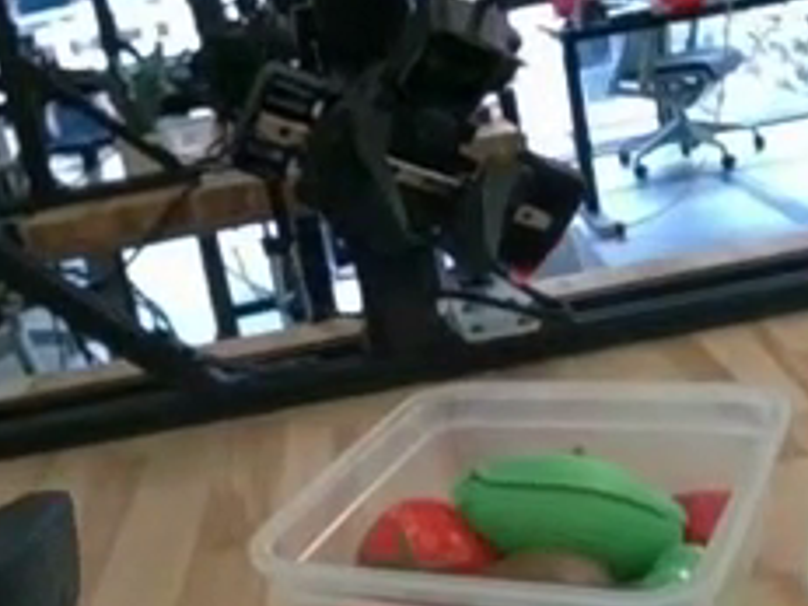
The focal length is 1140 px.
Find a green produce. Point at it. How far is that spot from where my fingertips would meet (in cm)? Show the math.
Where the fingertips would meet: at (483, 537), depth ~ 10.9 cm
Green produce: at (543, 502), depth ~ 43.3 cm
Ahead = object depth - fingertip depth = 43.3 - 10.9 = 32.4 cm
Right of the fingertips ~ 5.5 cm
Down from the fingertips ~ 4.2 cm
Total distance = sqrt(ahead**2 + right**2 + down**2) = sqrt(32.4**2 + 5.5**2 + 4.2**2) = 33.1 cm
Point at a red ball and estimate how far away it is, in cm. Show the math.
Location: (421, 537)
Edge pixels: (370, 529), (485, 540)
Apparent size = sqrt((485 - 370)**2 + (540 - 529)**2) = 116 px
Actual size ~ 4.6 cm
Distance = focal length * actual size / apparent size = 1140 * 4.6 / 116 = 45.2 cm
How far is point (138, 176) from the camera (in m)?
1.852
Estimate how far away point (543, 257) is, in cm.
61.9
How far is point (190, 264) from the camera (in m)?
1.905
